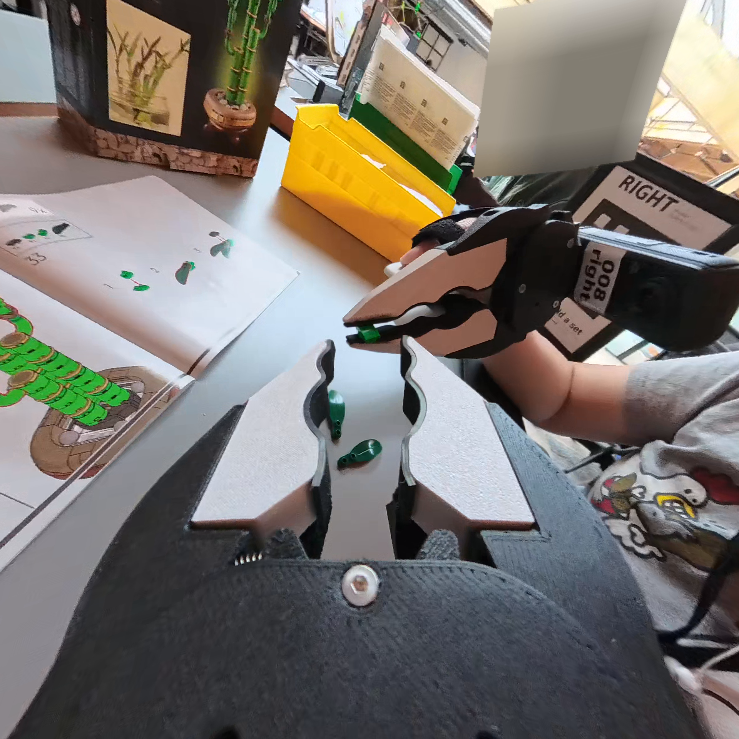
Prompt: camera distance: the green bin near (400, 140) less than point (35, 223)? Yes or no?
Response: no

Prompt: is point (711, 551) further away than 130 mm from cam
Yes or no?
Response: yes

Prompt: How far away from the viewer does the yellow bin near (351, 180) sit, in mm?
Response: 446 mm from the camera.

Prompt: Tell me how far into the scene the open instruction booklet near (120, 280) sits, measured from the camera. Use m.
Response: Around 0.222 m.

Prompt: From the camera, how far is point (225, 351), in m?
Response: Around 0.241 m.

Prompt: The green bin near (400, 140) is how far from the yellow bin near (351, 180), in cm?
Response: About 35.9 cm apart.

